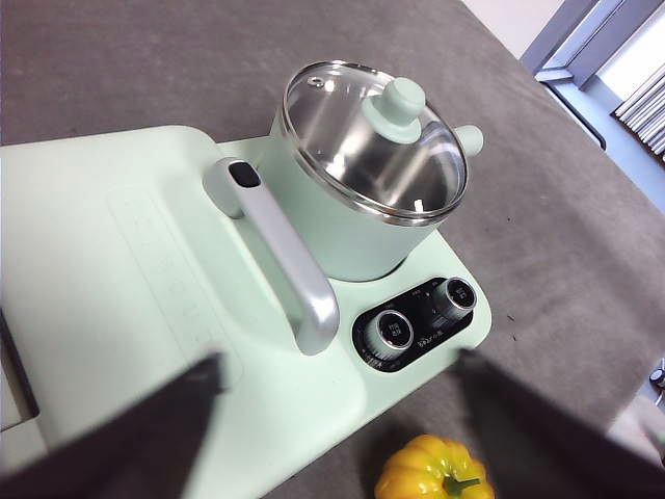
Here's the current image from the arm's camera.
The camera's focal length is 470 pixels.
- Estimate the position of the mint-green knob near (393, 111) with respect to the gripper's fingertips: three numbers x, y, z in centimeters, camera axes x right, y down, z forward.
= (3.6, -12.6, 20.5)
- From the spot where the gripper fingertips meet, where is the lid? I want three numbers in centimeters, along the camera axes x right, y down, z forward.
= (1.7, -11.3, 21.1)
